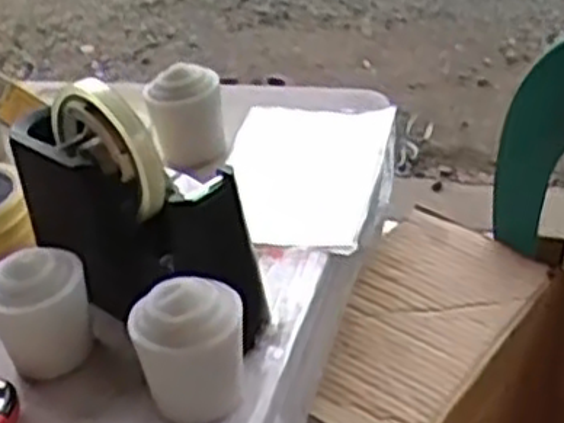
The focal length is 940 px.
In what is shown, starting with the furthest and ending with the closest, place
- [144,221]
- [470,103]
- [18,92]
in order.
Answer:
[470,103], [18,92], [144,221]

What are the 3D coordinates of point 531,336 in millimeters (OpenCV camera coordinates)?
(198, 99, 747)

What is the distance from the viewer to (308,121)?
74.8 centimetres

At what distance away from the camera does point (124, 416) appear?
498 mm

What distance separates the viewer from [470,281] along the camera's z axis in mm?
734

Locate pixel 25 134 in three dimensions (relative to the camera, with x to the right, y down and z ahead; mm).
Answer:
(-159, -48, 584)

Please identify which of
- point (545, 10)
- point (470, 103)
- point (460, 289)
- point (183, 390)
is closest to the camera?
point (183, 390)

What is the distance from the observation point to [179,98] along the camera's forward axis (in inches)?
27.57

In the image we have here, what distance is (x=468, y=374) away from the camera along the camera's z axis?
66.1 cm

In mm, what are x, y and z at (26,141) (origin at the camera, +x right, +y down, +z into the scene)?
(-157, -43, 580)

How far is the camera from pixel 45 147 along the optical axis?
0.56 meters

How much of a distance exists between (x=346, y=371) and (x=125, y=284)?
0.18 m

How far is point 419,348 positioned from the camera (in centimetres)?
68.1

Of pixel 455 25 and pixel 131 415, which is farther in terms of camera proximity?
pixel 455 25

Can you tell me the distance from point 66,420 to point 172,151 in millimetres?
272

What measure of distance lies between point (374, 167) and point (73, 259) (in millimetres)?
266

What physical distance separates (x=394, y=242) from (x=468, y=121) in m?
1.70

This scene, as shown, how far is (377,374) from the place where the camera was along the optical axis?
65.8 centimetres

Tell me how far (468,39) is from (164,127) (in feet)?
6.98

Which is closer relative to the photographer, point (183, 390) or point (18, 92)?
point (183, 390)

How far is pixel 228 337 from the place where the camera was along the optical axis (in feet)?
1.54

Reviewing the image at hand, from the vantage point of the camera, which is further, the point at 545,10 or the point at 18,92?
the point at 545,10

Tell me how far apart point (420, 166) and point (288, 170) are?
1.57 meters
